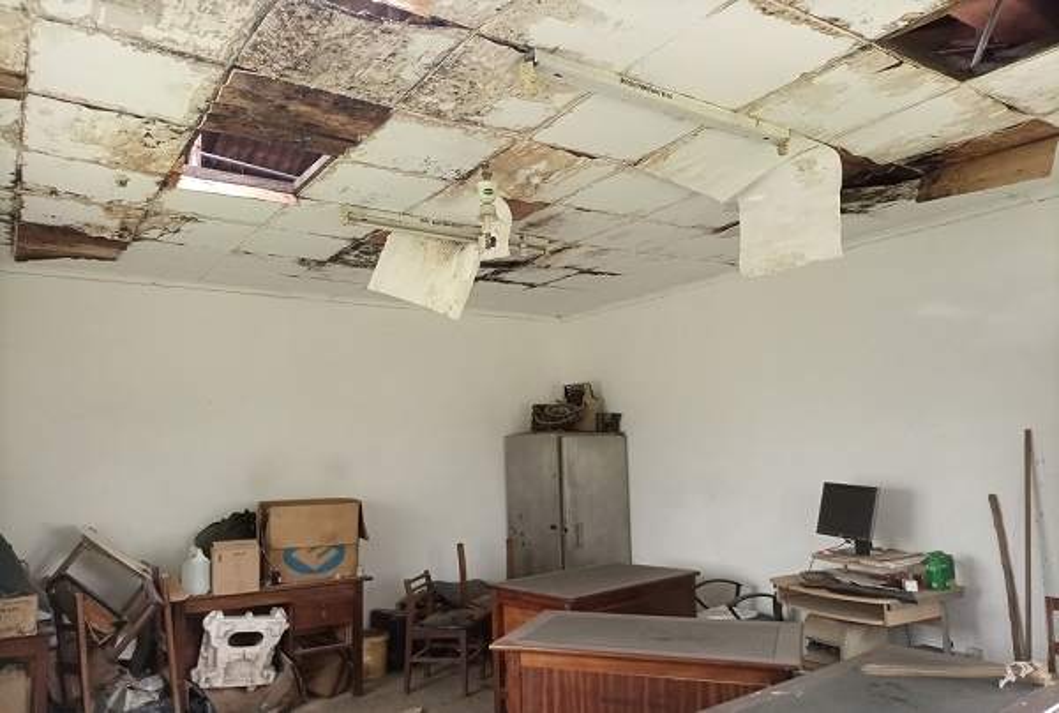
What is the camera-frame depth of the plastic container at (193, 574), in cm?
458.2
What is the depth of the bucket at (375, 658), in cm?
525.8
